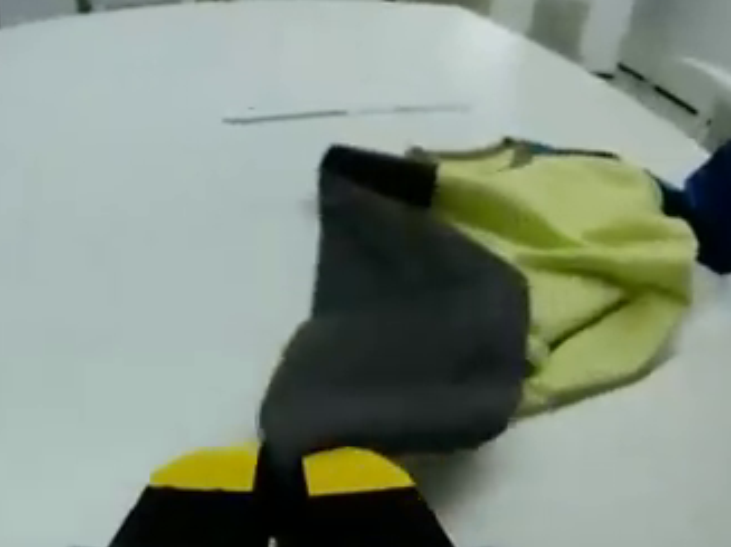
pixel (32, 389) depth estimate (cm):
18.8
dist pixel (582, 3) to pixel (191, 90) (cm):
400.1
closest to lens, pixel (582, 3) or pixel (224, 425):
pixel (224, 425)
pixel (515, 5) or pixel (191, 90) farther away:
pixel (515, 5)
